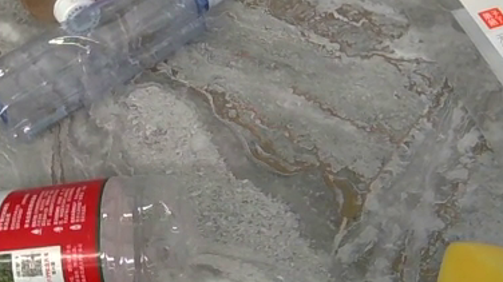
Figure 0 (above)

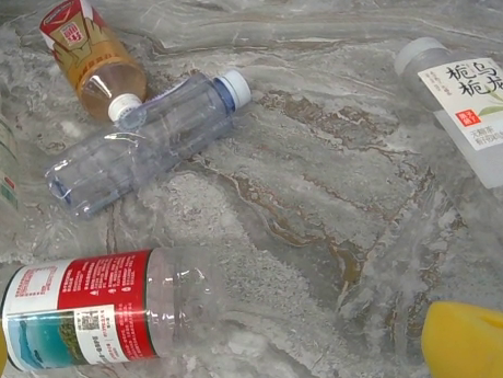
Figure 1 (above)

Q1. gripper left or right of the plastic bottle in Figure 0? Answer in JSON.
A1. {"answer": "right"}

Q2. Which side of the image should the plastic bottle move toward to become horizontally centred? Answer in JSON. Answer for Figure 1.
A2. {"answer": "right"}

